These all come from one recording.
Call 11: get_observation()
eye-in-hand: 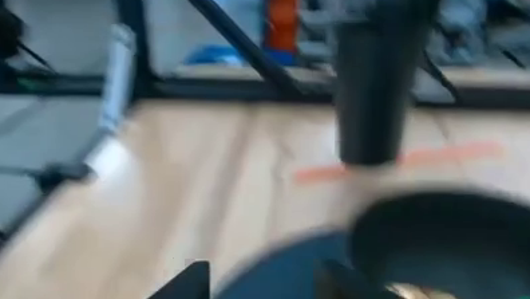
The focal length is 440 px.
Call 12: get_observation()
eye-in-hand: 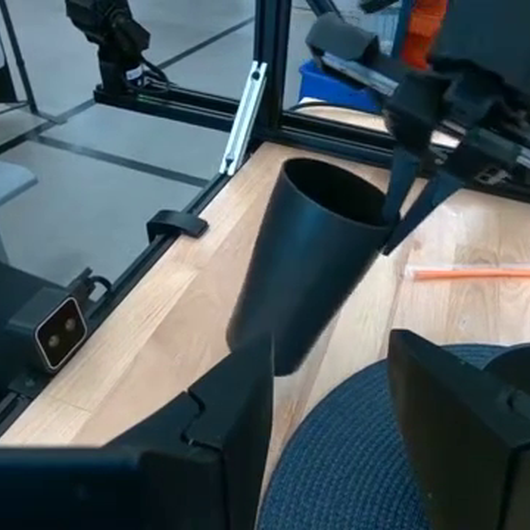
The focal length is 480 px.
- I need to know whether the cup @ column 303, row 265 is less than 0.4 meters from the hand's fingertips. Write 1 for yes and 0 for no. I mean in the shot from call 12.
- 1
